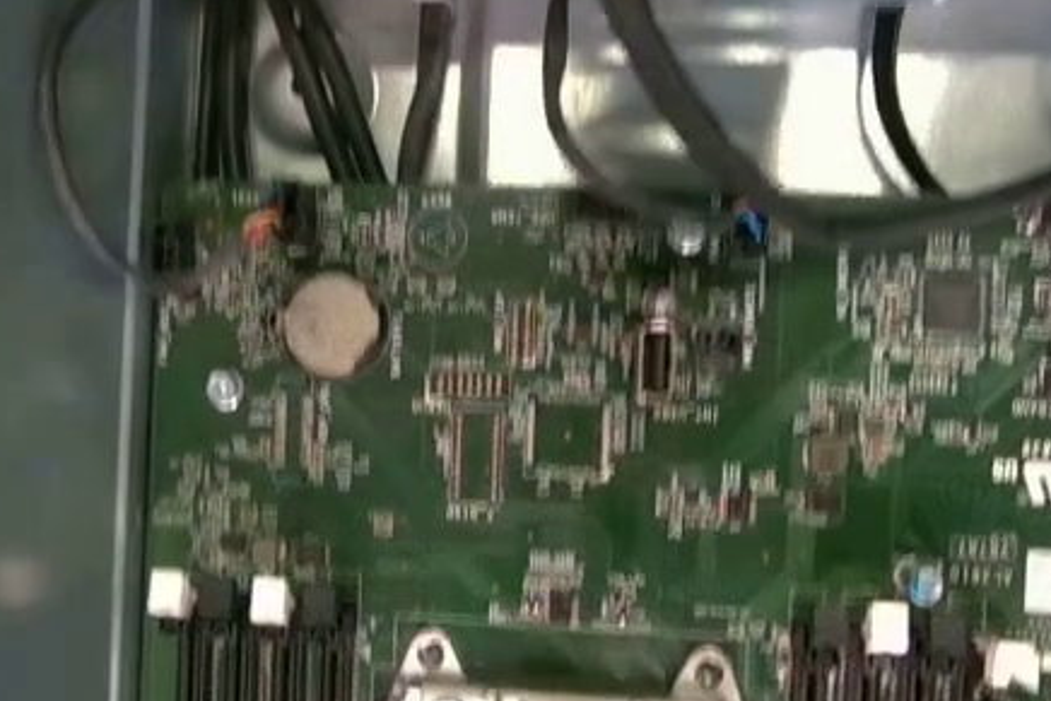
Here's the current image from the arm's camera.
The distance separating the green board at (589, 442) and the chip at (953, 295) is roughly 3 inches.
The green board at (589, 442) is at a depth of 8 inches.
